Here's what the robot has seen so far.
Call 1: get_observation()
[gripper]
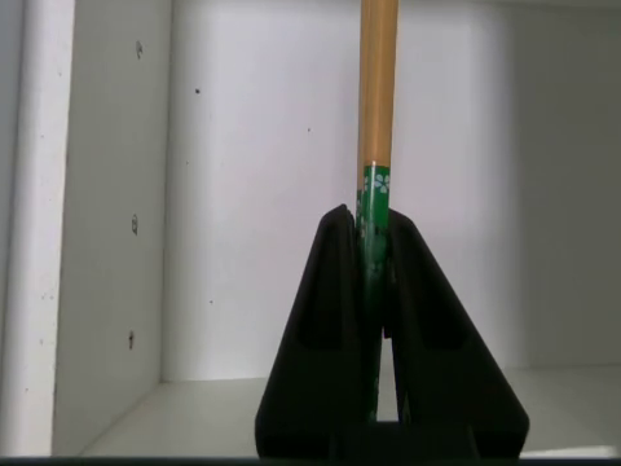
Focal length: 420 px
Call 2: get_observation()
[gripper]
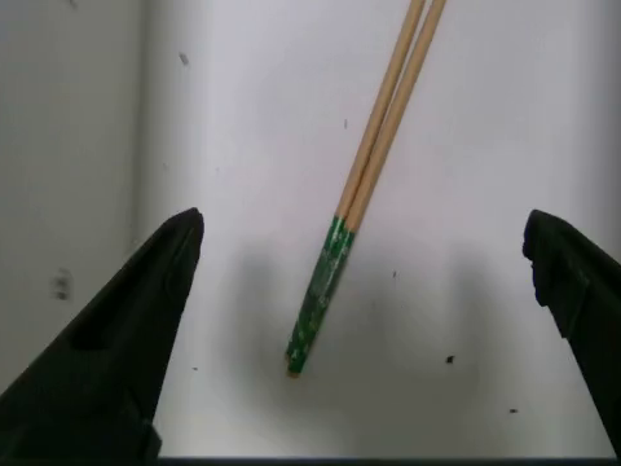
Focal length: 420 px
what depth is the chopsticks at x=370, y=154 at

19.4 centimeters

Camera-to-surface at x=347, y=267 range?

19.4 centimeters

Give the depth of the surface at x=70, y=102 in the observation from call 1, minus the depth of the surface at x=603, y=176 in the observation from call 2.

-3.0 centimeters

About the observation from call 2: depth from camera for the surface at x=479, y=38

19.4 centimeters

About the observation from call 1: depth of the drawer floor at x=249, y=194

29.5 centimeters

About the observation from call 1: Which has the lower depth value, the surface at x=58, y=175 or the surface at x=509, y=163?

the surface at x=58, y=175

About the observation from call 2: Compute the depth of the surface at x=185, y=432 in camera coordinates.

19.6 centimeters

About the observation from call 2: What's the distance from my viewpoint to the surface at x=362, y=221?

19.4 centimeters

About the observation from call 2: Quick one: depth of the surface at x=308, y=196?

19.6 centimeters

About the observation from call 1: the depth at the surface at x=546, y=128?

30.1 centimeters

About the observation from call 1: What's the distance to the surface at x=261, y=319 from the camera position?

28.4 centimeters

